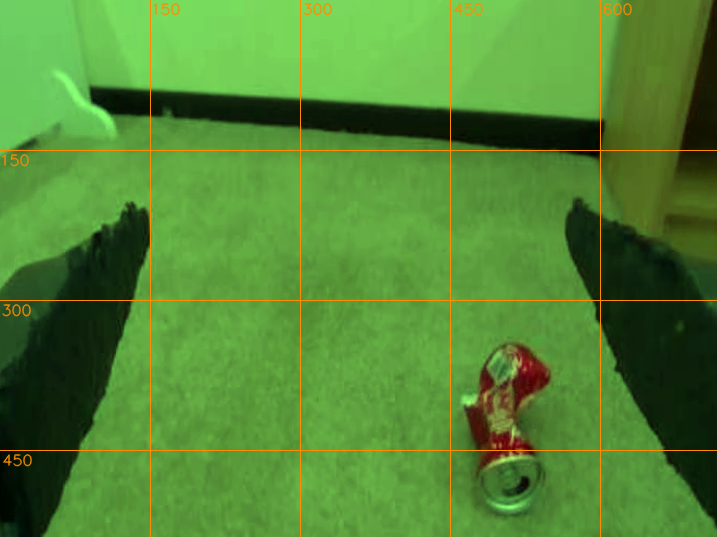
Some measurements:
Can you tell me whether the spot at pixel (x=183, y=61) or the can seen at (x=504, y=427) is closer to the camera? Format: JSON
{"result": "can seen at (x=504, y=427)"}
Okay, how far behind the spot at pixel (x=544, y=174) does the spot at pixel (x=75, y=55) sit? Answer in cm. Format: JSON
{"result_cm": 18.3}
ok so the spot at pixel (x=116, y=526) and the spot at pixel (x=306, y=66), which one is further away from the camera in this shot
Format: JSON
{"result": "spot at pixel (x=306, y=66)"}
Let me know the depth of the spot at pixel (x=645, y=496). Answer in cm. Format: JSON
{"result_cm": 46.7}
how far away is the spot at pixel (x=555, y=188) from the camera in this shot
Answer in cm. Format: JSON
{"result_cm": 89.1}
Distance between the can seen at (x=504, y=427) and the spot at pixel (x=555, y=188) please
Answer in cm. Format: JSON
{"result_cm": 55.1}
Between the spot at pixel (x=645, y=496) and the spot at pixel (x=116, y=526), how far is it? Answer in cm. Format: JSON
{"result_cm": 45.1}
